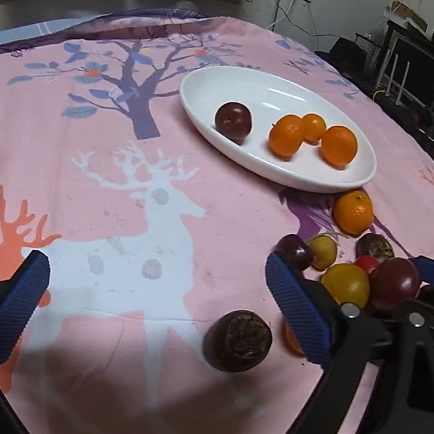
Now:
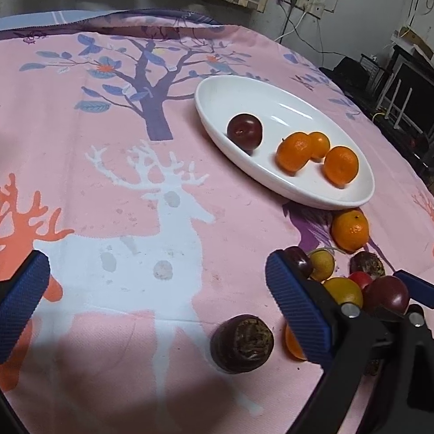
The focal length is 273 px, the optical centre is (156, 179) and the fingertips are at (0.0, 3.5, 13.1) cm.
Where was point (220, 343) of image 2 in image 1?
[213, 341]
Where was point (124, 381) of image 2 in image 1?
[115, 383]
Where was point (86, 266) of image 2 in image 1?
[74, 270]
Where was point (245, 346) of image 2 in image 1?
[238, 344]
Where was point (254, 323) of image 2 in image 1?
[248, 319]
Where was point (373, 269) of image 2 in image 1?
[380, 251]
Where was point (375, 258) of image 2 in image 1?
[382, 239]
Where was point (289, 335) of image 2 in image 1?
[288, 330]
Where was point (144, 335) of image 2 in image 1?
[134, 336]
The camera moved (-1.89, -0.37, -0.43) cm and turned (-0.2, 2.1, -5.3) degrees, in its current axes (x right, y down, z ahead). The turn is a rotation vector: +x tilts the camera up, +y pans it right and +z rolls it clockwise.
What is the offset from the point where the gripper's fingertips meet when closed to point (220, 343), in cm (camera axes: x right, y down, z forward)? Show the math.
Match in image 1: (213, 341)
Lens distortion: too large to triangulate
Depth by eye ≈ 13.2 cm
Right of the camera ≈ 3.6 cm
Down from the camera ≈ 9.3 cm
From the fingertips = (right, down, depth) − fingertips = (3.6, 9.3, 13.2) − (0.0, 3.5, 13.1) = (3.6, 5.8, 0.1) cm
Between the fingers? no
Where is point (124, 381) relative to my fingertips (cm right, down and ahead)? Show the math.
Match in image 1: (115, 383)
Lens distortion: too large to triangulate
Depth by eye ≈ 11.7 cm
Right of the camera ≈ -1.7 cm
Down from the camera ≈ 10.9 cm
From the fingertips = (right, down, depth) − fingertips = (-1.7, 10.9, 11.7) − (0.0, 3.5, 13.1) = (-1.7, 7.4, -1.4) cm
Between the fingers? no
